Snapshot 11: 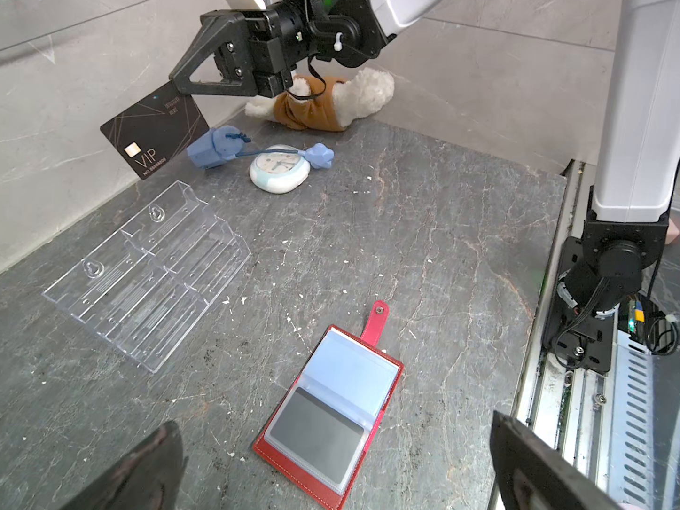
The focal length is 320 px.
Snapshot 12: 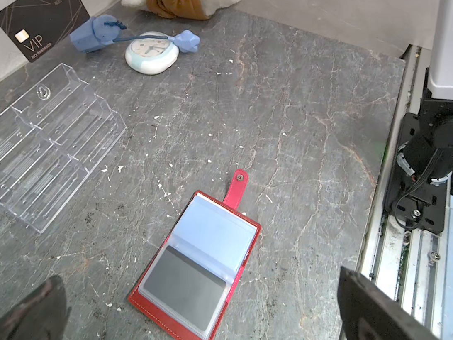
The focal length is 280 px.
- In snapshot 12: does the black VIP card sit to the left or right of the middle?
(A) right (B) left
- B
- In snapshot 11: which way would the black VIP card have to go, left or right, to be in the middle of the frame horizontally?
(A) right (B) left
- A
